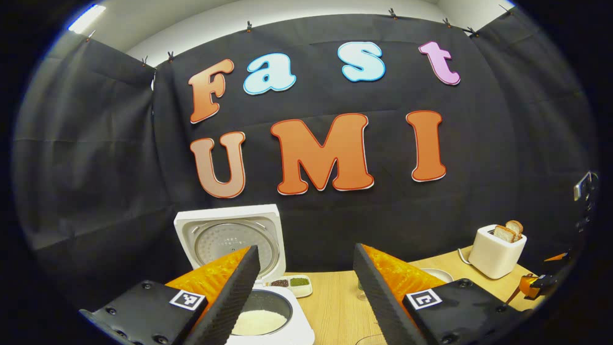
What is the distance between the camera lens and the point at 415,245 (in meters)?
0.659

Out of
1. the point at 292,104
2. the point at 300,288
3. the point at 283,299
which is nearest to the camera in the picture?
the point at 283,299

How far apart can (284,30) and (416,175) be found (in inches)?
37.81

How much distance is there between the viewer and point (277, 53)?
2.444 ft

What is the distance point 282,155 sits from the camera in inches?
29.50

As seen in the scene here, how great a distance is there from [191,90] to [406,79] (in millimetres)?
1060

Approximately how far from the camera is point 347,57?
2.165 ft

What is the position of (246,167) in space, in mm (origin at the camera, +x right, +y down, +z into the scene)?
(-256, -23, 807)

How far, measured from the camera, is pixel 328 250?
29.35 inches

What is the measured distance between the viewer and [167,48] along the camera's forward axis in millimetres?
861

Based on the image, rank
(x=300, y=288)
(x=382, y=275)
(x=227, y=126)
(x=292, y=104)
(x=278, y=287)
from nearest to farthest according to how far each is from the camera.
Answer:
1. (x=382, y=275)
2. (x=278, y=287)
3. (x=300, y=288)
4. (x=292, y=104)
5. (x=227, y=126)

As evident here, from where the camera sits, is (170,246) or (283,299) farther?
(170,246)

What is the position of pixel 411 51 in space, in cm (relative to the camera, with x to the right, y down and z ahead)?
(45.3, -58.4, 60.3)

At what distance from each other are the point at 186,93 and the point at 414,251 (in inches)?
56.31

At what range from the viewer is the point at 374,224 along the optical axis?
2.280ft

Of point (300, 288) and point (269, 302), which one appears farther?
point (300, 288)

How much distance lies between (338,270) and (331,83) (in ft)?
2.885

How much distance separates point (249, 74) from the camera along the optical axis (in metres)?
0.781

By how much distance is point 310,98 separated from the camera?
2.340ft

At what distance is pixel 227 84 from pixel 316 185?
68.5 cm

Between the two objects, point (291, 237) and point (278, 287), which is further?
point (291, 237)

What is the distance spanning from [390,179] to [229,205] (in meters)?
0.714

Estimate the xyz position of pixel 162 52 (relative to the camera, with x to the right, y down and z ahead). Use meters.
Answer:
(-1.039, -0.978, 0.860)
